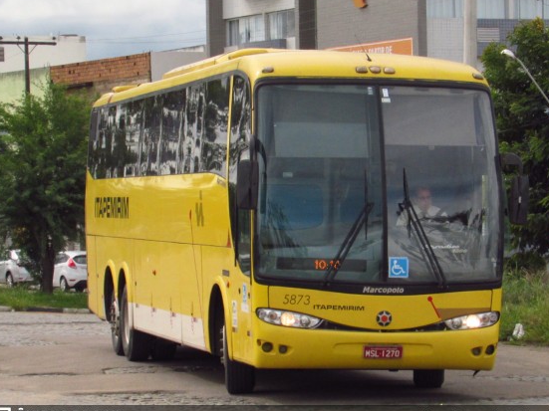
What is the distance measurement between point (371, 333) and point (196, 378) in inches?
155

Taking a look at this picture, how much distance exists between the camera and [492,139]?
12891 millimetres

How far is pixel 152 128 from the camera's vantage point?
17017mm

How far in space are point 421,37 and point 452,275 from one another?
3580cm

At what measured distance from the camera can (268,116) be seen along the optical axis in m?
12.4

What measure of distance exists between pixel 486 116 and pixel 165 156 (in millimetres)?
4778

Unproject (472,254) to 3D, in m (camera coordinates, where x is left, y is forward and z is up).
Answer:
(-1.93, 12.39, -0.48)

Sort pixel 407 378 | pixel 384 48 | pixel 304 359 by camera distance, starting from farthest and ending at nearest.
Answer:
pixel 384 48
pixel 407 378
pixel 304 359

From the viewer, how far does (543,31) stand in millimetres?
40672

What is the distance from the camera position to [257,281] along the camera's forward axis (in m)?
12.0

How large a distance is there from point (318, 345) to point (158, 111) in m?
5.84

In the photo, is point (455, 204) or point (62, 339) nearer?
point (455, 204)

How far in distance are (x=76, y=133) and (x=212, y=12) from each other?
76.6ft

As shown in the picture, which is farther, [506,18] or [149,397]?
[506,18]

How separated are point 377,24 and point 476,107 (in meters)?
36.5

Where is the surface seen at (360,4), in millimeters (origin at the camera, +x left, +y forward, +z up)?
(-3359, 49790, 7890)

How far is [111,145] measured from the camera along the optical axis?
19.5 metres

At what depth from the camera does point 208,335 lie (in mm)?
14011

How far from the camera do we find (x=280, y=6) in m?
55.9

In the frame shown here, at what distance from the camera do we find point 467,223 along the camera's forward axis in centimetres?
1242

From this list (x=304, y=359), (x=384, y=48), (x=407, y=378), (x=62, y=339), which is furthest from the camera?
(x=384, y=48)

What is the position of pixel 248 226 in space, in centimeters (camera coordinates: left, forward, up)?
(25, 1227, -20)
